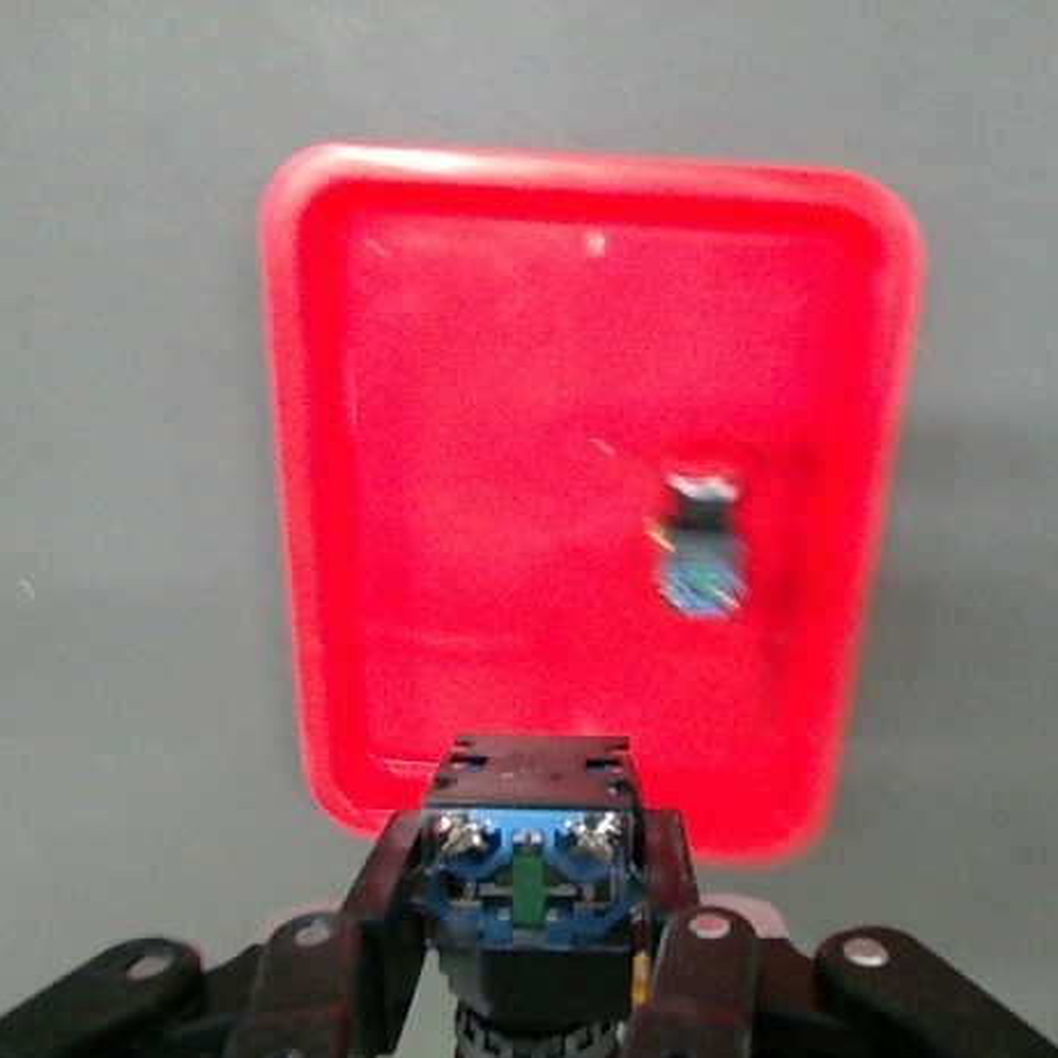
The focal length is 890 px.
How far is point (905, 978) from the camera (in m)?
0.104
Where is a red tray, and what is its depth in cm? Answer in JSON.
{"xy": [518, 339], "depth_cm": 39.9}
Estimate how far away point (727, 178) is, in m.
0.358
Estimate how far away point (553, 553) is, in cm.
43.7
